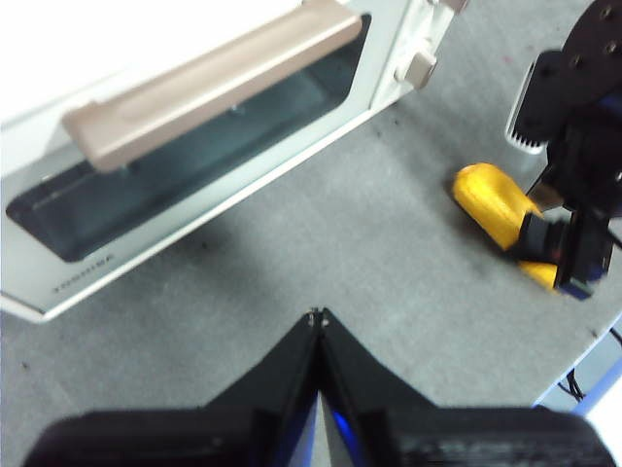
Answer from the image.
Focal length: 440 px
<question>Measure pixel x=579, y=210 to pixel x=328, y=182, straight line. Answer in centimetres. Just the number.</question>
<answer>19.5</answer>
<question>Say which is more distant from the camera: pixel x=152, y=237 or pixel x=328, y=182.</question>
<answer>pixel x=328, y=182</answer>
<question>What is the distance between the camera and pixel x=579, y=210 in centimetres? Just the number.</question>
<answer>29.6</answer>
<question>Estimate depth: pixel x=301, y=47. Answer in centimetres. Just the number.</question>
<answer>19.5</answer>
